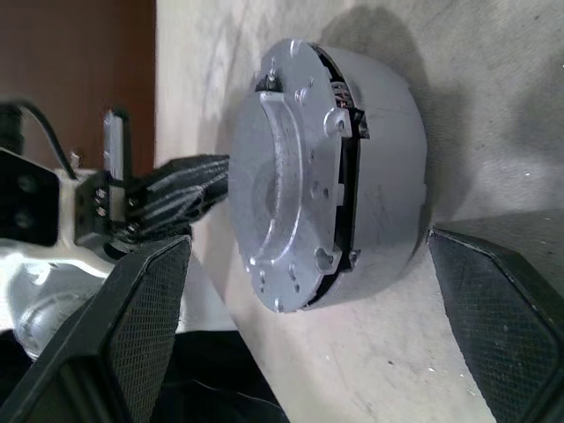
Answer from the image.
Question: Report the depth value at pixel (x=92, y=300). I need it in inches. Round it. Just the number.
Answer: 3

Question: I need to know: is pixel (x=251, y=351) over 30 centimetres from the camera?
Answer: nope

